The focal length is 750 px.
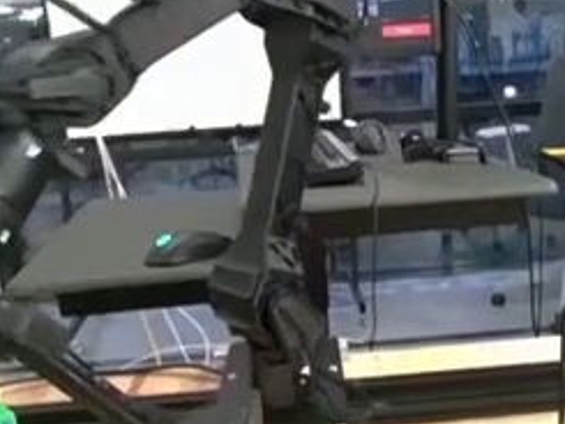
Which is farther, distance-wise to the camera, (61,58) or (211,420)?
(61,58)

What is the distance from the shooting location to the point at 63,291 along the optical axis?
106.6 cm

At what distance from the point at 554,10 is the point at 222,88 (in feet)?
5.315

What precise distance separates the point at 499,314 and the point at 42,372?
2843 millimetres

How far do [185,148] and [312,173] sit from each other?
2.461m

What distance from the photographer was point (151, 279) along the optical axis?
108.3 cm

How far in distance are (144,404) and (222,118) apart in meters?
2.848

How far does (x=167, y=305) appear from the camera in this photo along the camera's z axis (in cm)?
110.0

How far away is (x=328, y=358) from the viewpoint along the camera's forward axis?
2.422 ft

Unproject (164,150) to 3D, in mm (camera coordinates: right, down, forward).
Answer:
(-534, -277, 3579)

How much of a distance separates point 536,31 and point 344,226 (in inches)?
114.02

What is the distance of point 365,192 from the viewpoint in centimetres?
111.9

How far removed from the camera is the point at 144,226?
1.388m

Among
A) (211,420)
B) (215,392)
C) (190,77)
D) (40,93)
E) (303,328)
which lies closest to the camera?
(211,420)

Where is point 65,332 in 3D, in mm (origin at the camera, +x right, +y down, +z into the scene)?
(-137, 78, 487)

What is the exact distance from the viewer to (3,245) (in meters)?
0.493

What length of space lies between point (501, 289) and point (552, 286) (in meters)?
0.244

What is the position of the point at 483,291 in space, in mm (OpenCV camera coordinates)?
(979, 386, 3552)

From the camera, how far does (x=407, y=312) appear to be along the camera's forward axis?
133.48 inches

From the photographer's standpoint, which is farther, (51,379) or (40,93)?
(51,379)

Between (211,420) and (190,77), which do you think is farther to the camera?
(190,77)

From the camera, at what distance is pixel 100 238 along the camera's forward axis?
1.318 m

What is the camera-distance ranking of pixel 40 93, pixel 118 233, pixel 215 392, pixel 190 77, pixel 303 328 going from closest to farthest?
pixel 40 93 < pixel 303 328 < pixel 215 392 < pixel 118 233 < pixel 190 77
